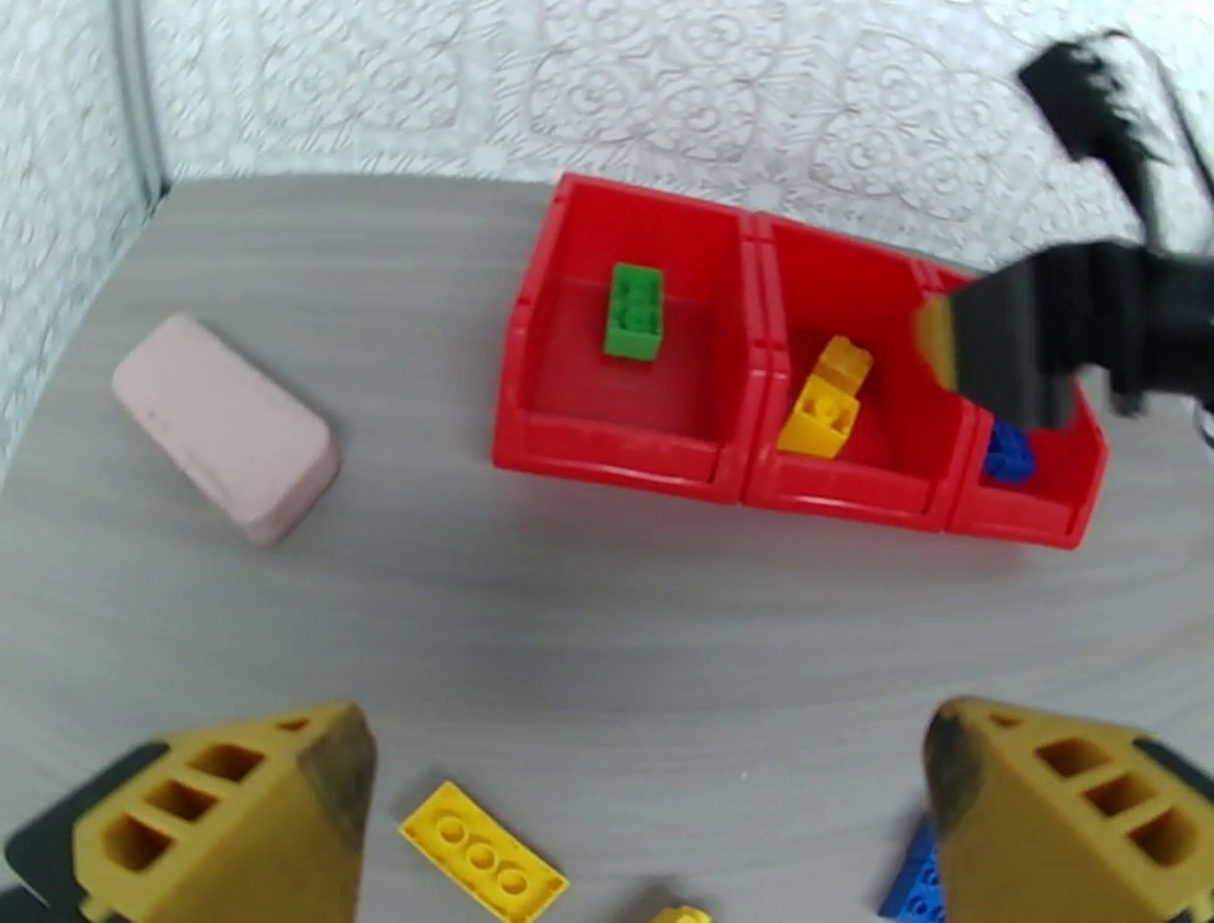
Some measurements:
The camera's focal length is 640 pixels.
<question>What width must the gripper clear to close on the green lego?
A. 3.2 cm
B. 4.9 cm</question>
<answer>A. 3.2 cm</answer>
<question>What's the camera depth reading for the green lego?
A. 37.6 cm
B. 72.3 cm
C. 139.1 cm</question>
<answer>A. 37.6 cm</answer>
